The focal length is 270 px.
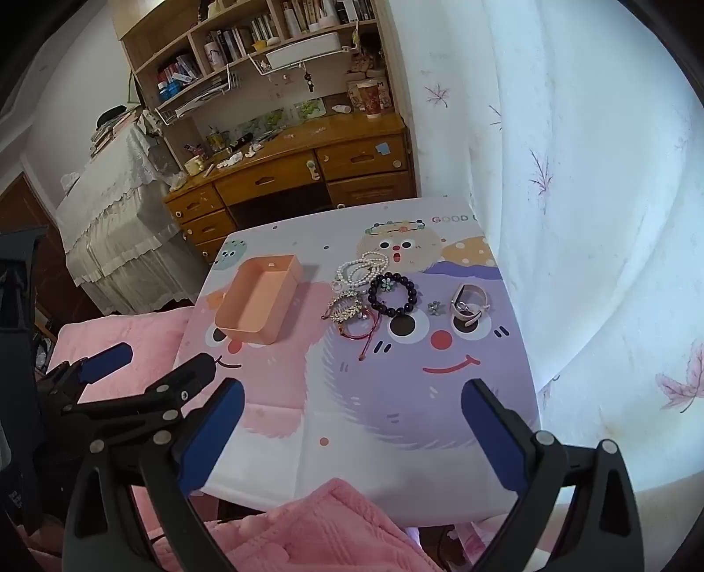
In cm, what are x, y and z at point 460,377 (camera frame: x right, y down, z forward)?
(15.1, 10.4, 34.8)

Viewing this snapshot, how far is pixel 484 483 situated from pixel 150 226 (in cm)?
161.3

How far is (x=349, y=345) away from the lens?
16.64 inches

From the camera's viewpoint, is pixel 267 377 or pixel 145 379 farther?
pixel 145 379

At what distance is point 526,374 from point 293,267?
1.455ft

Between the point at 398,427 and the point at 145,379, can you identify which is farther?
the point at 145,379

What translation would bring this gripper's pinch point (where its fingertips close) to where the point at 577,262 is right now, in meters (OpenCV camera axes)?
(0.204, -0.073, 0.053)

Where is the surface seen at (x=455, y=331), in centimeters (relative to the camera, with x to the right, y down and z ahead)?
(15.7, 4.4, 39.3)

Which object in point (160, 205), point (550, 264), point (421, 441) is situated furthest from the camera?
point (160, 205)

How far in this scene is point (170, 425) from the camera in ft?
0.255

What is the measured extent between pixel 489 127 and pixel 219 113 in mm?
1518

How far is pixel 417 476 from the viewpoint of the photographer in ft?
0.929

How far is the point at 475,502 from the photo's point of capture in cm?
24.2

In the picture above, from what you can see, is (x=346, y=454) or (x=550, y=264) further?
(x=346, y=454)

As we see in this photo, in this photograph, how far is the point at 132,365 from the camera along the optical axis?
682 mm

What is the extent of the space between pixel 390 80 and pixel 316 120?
1.496 feet

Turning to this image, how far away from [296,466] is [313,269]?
14.59 inches

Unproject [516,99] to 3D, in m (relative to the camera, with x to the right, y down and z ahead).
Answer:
(0.175, -0.218, 0.186)

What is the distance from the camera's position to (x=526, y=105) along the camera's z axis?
0.174m

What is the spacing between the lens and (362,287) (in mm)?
487

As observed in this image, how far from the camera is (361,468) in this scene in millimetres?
306

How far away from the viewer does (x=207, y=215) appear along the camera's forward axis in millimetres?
1137

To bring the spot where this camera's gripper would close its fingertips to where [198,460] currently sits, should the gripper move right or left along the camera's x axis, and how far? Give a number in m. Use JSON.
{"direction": "left", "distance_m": 0.048}

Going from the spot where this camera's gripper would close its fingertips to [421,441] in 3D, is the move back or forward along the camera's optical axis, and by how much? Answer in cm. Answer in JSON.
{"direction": "forward", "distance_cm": 18.2}

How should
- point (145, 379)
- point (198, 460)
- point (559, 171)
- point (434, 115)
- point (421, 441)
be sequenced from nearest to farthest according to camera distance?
point (198, 460)
point (559, 171)
point (421, 441)
point (434, 115)
point (145, 379)

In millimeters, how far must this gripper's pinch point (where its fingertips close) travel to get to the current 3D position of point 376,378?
262

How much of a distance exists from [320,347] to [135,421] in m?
0.358
